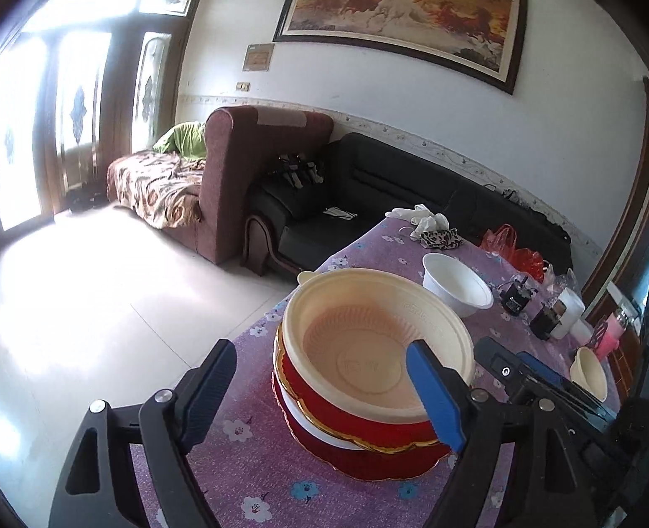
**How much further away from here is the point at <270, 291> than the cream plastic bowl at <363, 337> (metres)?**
1.22

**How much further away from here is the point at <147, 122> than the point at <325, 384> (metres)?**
1.92

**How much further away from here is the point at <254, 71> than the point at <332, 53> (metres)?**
0.32

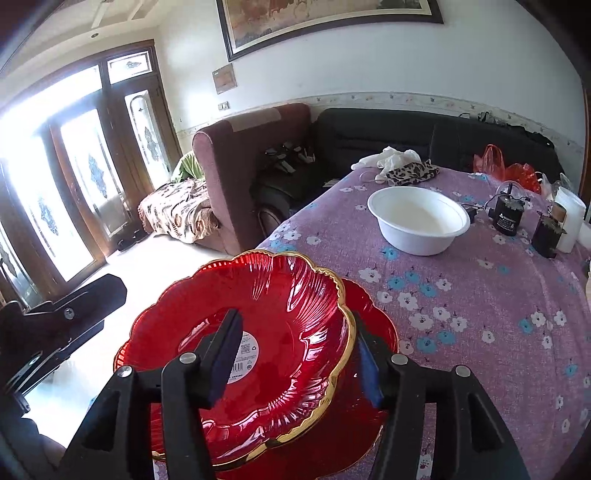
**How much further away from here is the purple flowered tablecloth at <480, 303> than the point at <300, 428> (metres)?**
0.13

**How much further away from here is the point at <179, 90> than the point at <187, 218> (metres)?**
0.53

